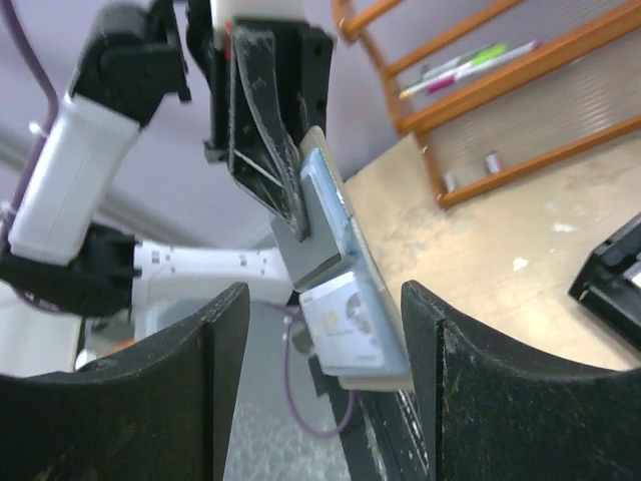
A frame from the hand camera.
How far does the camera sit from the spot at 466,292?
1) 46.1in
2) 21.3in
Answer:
2) 21.3in
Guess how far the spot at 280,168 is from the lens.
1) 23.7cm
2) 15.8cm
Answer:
1) 23.7cm
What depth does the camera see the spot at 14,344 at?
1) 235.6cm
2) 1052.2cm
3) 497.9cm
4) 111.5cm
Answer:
1) 235.6cm
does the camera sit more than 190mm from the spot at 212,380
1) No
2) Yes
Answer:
1) No
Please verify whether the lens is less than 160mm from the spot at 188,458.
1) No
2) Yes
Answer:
2) Yes
